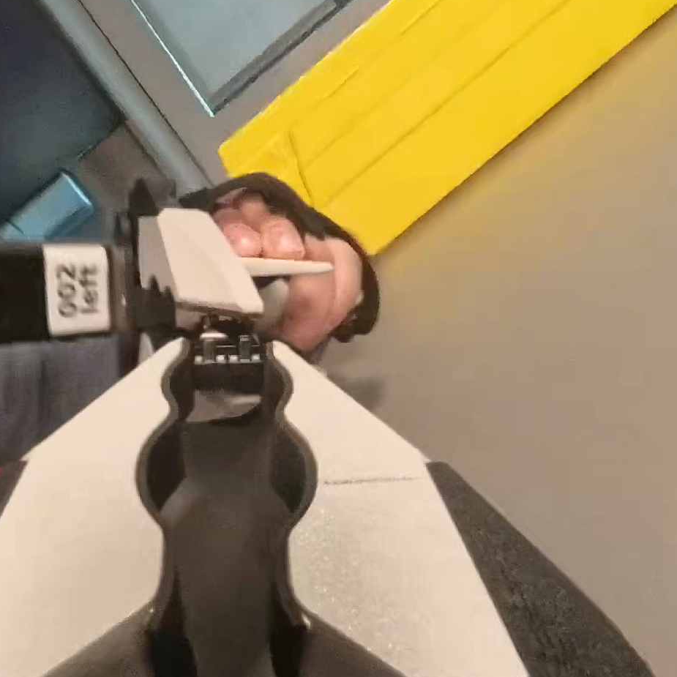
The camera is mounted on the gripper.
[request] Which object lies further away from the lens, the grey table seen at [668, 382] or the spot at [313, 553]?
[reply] the grey table seen at [668, 382]
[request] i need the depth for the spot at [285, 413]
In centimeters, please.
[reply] ~11 cm
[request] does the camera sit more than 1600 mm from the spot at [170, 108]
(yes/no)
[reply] yes
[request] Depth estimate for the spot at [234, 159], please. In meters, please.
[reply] ~0.55 m
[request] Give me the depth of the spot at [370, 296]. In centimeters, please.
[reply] ~28 cm
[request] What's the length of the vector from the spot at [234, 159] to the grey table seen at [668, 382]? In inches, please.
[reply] ~17 in
